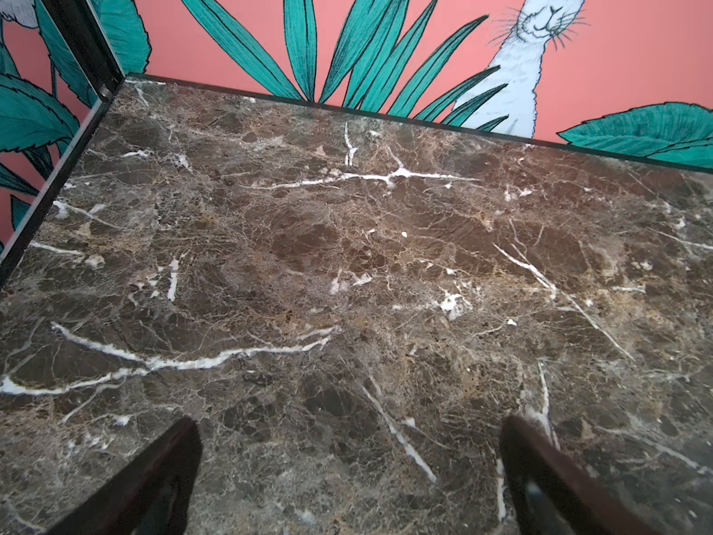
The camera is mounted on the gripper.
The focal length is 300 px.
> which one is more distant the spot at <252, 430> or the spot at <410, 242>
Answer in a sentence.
The more distant is the spot at <410, 242>.
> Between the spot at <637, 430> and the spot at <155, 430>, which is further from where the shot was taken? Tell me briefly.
The spot at <637, 430>.
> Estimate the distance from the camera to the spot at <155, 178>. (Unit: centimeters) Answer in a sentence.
The camera is 31.5 cm from the spot at <155, 178>.
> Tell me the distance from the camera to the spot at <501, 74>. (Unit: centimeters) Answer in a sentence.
The depth is 40.2 cm.
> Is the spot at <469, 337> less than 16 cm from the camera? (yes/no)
no
